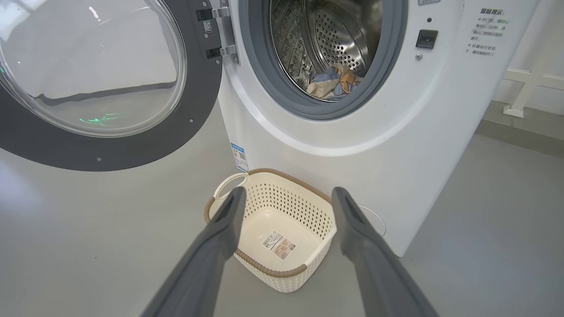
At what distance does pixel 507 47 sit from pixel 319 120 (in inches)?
11.22

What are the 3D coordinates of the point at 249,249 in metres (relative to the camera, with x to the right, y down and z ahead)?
(-0.078, 0.224, 0.526)

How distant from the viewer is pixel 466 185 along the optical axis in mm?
641

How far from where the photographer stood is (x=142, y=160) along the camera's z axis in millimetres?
459

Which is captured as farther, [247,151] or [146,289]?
[247,151]

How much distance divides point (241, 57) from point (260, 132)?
18.2 cm

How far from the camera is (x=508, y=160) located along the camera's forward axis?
713mm

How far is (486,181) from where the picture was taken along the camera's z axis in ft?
2.126

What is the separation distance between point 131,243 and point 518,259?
943mm

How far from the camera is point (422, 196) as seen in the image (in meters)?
0.356

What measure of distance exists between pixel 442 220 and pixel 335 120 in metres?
0.413

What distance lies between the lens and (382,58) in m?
0.303

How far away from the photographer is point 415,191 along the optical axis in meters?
0.360

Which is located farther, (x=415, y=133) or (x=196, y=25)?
(x=196, y=25)

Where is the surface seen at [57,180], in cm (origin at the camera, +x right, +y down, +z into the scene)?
(-89.1, 9.0, 82.1)

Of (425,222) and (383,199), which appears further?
(425,222)

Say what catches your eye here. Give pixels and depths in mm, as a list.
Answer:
- clothes (330, 83): 522 mm
- steel drum (339, 35): 646 mm

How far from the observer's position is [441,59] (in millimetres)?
257
